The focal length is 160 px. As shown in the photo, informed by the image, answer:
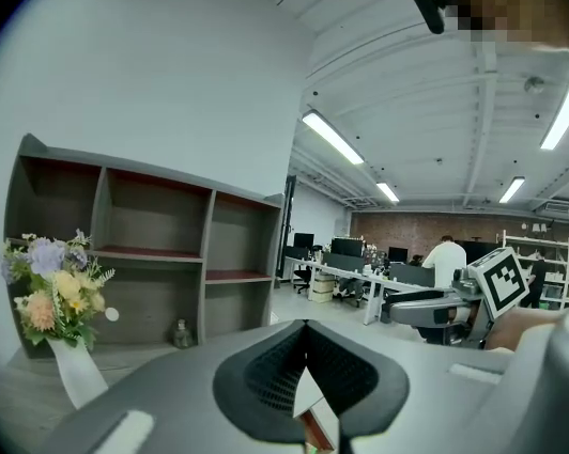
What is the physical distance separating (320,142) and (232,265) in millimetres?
2568

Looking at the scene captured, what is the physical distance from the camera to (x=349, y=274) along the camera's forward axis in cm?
229.9

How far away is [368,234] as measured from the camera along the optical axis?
4.741 metres

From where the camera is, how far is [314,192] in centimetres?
432.2

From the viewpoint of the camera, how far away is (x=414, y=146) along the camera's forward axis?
1.962m

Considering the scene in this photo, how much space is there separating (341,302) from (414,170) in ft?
10.108

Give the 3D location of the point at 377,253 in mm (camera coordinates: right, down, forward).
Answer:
(1471, 415, 2293)

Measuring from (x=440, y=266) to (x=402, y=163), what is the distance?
2090mm

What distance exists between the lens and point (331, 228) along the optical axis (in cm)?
476.1

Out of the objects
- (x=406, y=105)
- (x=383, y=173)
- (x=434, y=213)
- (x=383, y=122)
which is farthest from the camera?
(x=434, y=213)

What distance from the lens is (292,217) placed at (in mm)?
3883

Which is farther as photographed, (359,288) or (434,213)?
(434,213)

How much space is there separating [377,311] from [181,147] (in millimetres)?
3236

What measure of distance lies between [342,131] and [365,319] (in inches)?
114.63

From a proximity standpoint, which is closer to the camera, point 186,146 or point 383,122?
point 186,146

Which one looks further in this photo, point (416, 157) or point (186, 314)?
point (416, 157)

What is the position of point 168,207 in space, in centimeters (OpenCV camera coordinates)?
(-38.0, -6.8, 48.0)

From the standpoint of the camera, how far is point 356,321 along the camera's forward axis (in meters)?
2.136

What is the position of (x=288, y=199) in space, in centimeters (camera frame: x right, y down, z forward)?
(7.5, -59.4, 342.3)

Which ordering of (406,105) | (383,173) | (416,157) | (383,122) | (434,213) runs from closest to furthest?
(406,105)
(383,122)
(416,157)
(383,173)
(434,213)

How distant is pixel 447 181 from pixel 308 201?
3343 millimetres

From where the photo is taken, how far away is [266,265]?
631 mm

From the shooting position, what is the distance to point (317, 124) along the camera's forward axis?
1573mm
